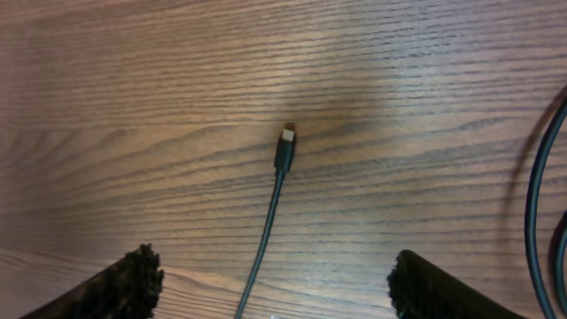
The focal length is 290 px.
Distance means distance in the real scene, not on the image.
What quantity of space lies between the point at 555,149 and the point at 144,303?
206mm

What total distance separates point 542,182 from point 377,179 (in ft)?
0.287

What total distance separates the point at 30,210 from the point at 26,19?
0.173 m

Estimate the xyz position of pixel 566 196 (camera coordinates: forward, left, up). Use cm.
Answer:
(15.7, -15.7, -2.1)

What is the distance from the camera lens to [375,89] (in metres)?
0.172

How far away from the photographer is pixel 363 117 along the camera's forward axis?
0.581 feet

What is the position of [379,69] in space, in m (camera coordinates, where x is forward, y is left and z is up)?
(0.169, -0.058, 0.052)

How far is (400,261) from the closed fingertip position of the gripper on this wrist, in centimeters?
3.8

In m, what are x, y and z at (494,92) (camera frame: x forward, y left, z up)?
(0.156, -0.117, 0.036)

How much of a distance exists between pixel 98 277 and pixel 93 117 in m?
0.205

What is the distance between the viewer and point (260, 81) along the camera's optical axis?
7.46 inches

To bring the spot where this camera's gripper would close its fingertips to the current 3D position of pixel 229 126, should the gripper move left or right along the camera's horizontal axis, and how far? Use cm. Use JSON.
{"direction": "left", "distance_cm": 3.6}

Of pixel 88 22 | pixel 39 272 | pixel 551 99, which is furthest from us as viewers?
pixel 39 272

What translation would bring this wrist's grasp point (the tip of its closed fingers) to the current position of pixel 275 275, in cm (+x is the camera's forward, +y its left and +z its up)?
(12.2, 0.4, -5.3)

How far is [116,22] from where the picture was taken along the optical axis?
20.9 centimetres

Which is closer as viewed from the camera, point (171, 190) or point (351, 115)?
point (351, 115)

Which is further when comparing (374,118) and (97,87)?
(97,87)

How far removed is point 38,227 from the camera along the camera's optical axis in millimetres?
277

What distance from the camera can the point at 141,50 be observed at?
0.208 m

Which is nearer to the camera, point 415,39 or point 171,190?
point 415,39

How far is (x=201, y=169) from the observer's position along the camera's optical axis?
21.5 cm

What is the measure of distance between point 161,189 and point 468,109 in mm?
218

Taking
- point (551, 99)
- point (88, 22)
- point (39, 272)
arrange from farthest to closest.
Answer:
point (39, 272), point (88, 22), point (551, 99)

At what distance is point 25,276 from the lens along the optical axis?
29.7 centimetres

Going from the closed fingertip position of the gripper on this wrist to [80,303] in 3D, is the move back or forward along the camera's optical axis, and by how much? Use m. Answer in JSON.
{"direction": "back", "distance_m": 0.037}

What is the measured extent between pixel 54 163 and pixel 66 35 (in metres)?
0.111

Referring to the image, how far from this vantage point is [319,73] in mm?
179
